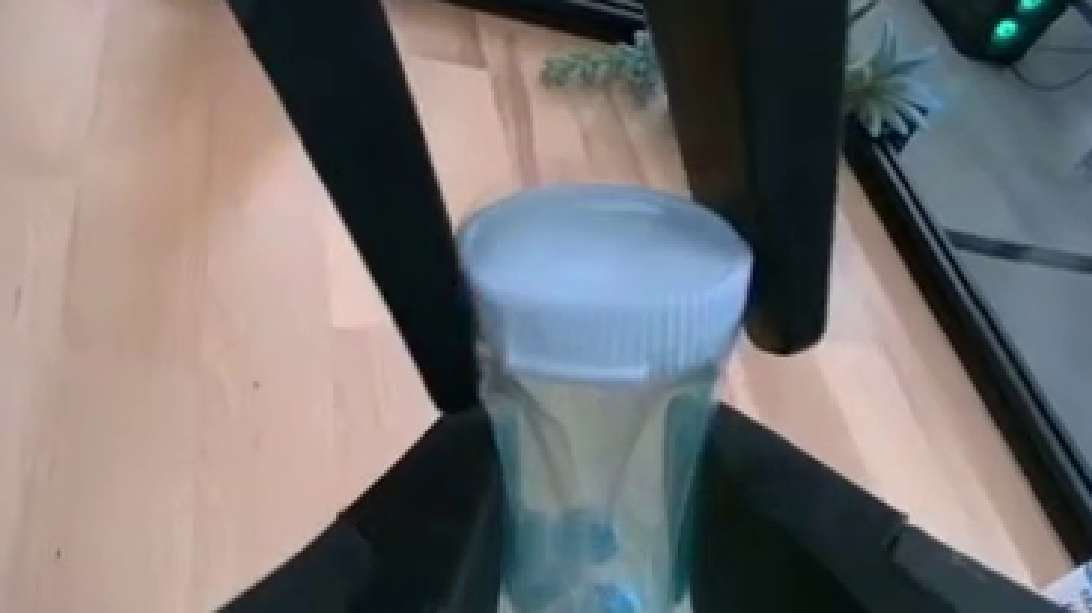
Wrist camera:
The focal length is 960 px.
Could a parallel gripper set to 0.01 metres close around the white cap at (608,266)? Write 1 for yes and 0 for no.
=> 0
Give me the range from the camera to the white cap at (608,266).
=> around 85 millimetres
